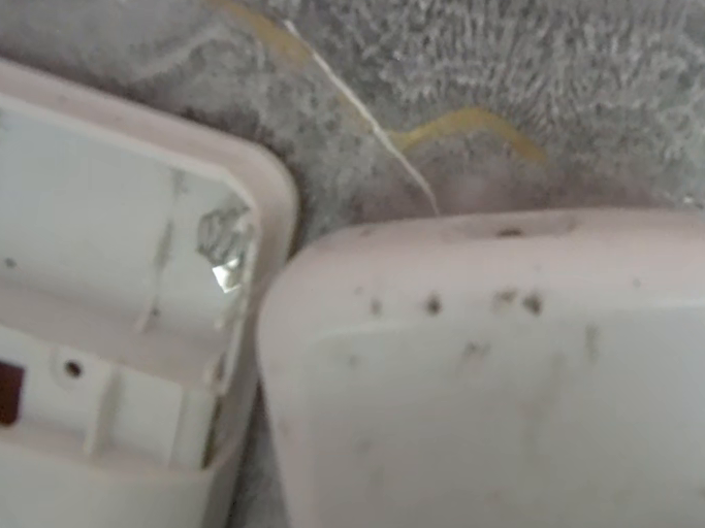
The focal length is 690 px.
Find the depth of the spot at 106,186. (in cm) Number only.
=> 9.6
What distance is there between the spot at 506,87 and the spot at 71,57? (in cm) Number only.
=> 5.5
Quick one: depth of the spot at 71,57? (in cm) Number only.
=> 9.8
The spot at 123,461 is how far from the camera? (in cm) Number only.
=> 9.5
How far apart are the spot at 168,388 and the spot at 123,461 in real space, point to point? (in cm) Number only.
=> 1.0
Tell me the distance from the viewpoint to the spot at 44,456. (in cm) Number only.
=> 9.5
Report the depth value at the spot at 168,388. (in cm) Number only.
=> 9.3
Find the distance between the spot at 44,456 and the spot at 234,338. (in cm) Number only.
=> 2.4
